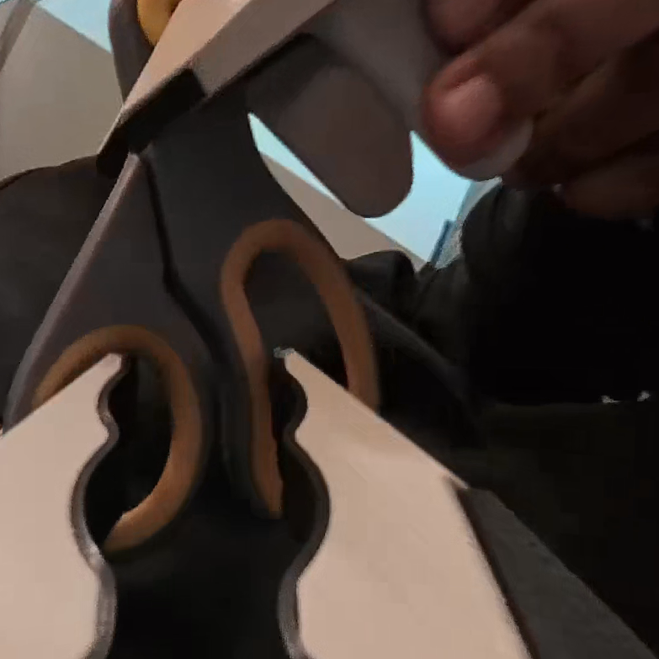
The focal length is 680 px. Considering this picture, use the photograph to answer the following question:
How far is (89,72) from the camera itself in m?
4.30

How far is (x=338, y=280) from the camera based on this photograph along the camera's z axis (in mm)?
148

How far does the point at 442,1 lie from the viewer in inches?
5.29

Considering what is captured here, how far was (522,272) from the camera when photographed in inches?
10.92

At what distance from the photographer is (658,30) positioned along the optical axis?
0.524 feet

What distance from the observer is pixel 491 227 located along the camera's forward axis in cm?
29.1

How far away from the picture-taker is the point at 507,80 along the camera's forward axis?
135 mm
